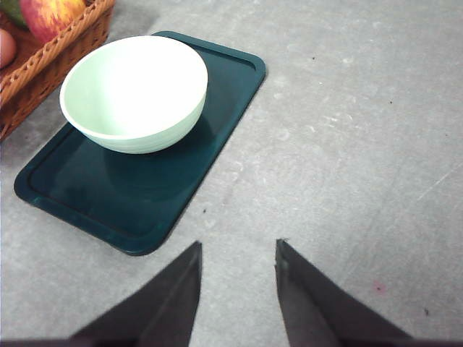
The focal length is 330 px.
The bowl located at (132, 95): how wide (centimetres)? I'd estimate 13.0 cm.
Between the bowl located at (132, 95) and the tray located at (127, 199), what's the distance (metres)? That's roughly 0.118 m.
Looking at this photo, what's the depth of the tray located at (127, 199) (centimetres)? Approximately 30.3 cm.
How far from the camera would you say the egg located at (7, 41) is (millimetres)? Its depth is about 377 mm.
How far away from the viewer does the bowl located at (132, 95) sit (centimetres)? It's 35.2 cm away.
